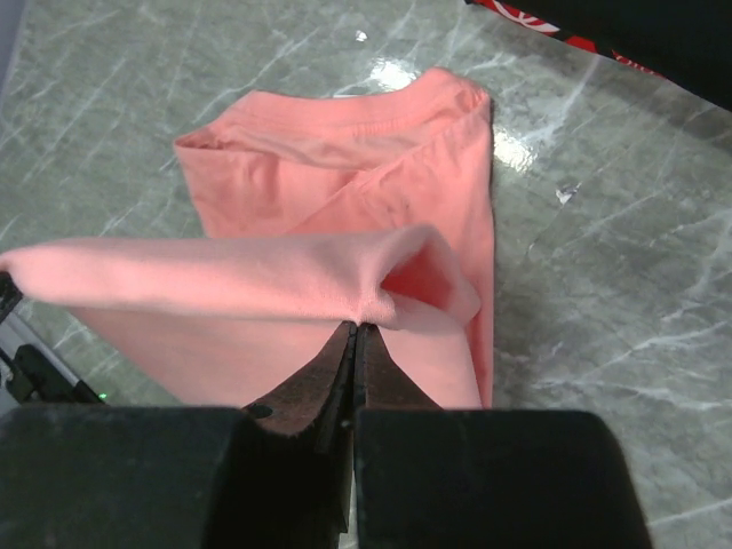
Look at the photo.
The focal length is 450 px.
Question: nearer the camera? the point at (618,151) or the point at (257,44)
Answer in a sentence.
Answer: It's the point at (618,151).

Question: Estimate the camera's range to the point at (114,366). Tell me briefly.
Answer: About 45.1 cm.

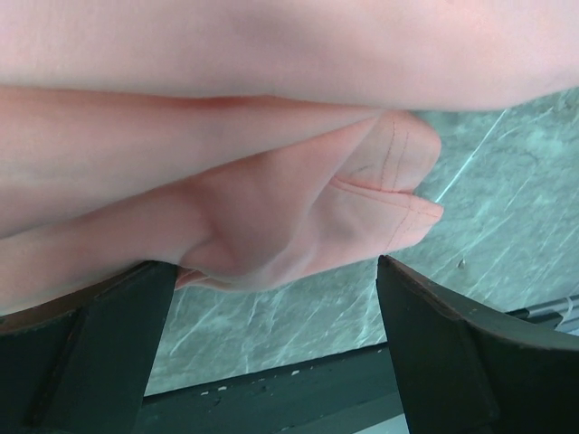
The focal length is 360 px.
Question: nearer the camera? the point at (228,374) or the point at (566,168)
Answer in a sentence.
Answer: It's the point at (228,374).

Question: Estimate the camera's range to the point at (354,76). Tell me briefly.
Answer: About 12.2 cm.

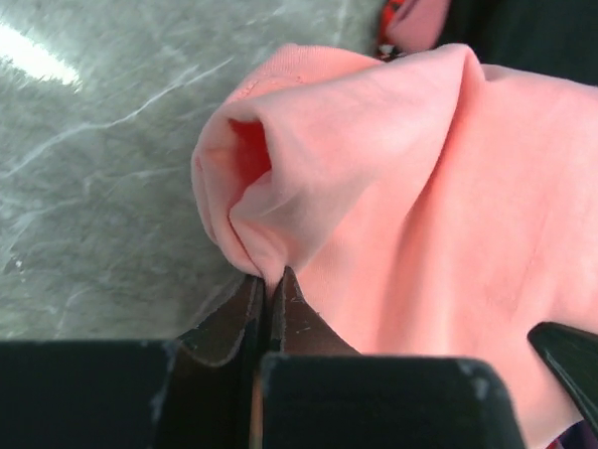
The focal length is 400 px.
Question: nearer the camera? the point at (258,230) or the point at (555,358)
Answer in a sentence.
Answer: It's the point at (258,230).

Question: Estimate the camera's range to the point at (418,341). Tell me briefly.
Answer: About 17.9 cm.

